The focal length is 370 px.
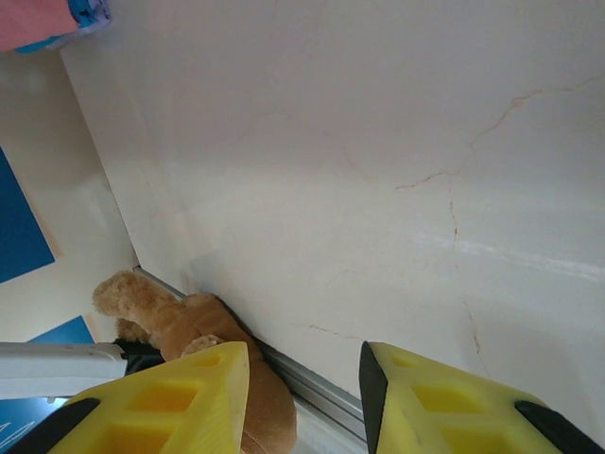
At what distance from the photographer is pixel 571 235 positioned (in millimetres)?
169

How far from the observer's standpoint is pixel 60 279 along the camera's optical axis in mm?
712

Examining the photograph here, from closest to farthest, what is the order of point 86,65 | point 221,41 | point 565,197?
1. point 565,197
2. point 221,41
3. point 86,65

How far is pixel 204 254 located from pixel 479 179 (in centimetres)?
37.7

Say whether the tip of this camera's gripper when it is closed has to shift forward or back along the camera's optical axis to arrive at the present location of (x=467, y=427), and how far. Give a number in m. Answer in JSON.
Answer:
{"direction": "back", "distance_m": 0.036}

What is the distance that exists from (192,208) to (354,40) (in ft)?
1.02

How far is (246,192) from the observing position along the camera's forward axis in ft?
1.17

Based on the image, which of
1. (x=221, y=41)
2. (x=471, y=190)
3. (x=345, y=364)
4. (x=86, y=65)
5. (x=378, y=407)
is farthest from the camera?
(x=86, y=65)

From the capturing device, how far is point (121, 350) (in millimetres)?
496

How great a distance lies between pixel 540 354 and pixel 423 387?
176mm

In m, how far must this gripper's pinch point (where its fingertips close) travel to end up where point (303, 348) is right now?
0.31

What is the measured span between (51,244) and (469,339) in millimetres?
738

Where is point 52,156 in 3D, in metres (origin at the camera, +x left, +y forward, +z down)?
(0.456, 0.675, -0.130)

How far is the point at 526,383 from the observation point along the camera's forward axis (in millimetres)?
216

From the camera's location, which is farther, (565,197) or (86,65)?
(86,65)

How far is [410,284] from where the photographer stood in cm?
25.1

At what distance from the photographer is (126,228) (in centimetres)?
72.5

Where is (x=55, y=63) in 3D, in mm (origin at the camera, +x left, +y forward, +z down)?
(438, 656, -291)

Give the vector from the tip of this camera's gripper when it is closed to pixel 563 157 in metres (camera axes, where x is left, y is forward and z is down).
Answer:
(-0.113, 0.066, -0.064)

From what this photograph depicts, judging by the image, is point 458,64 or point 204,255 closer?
point 458,64

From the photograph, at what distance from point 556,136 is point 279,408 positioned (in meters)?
0.39

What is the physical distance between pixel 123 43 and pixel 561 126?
1.477ft

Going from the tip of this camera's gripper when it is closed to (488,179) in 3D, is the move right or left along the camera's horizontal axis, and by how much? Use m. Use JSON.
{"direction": "right", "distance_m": 0.093}

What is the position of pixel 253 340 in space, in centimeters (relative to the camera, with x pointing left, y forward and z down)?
(6.1, 48.0, 14.7)

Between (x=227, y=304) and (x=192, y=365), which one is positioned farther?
(x=227, y=304)

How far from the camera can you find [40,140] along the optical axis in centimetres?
65.9

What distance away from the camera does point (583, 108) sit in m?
0.15
